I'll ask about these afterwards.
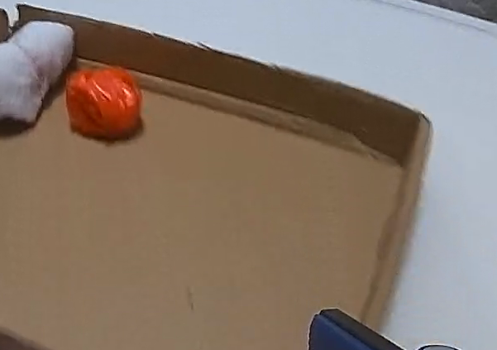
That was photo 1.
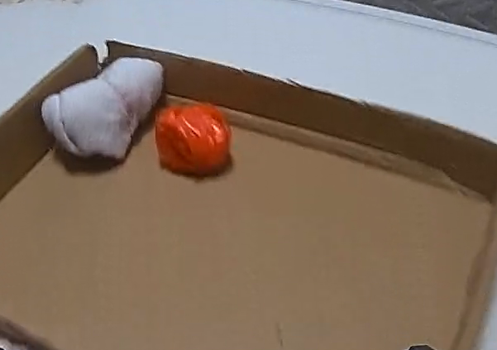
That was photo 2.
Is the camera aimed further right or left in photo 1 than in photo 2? right
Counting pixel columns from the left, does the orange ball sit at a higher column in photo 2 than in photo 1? yes
